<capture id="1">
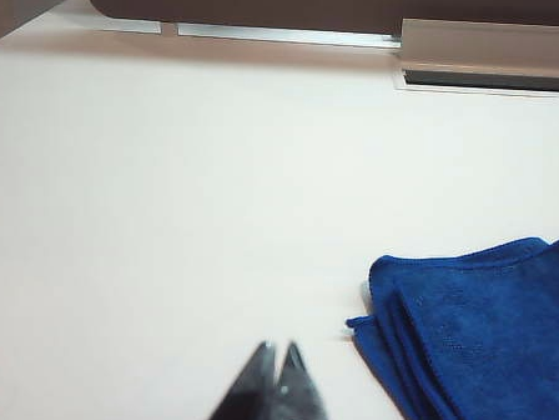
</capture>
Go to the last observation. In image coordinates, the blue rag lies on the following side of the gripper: right.
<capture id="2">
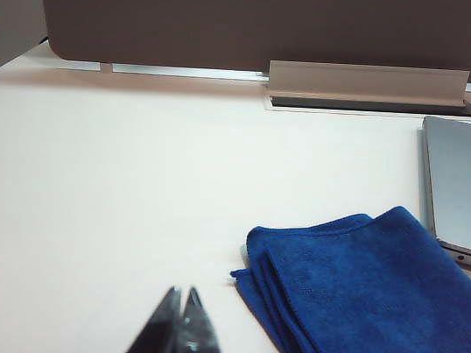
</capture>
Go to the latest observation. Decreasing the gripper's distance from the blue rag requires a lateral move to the right.
